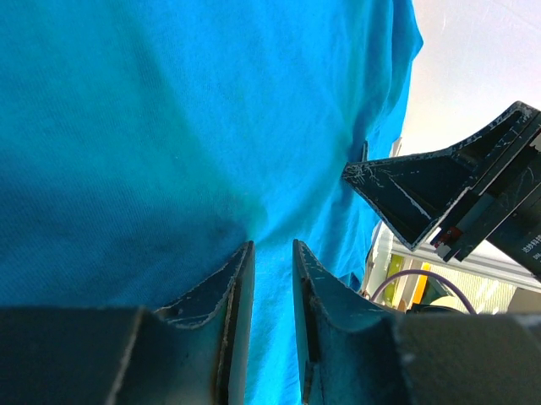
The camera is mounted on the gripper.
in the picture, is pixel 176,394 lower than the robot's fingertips yes
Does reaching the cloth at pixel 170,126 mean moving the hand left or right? left
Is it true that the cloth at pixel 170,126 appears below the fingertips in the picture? no
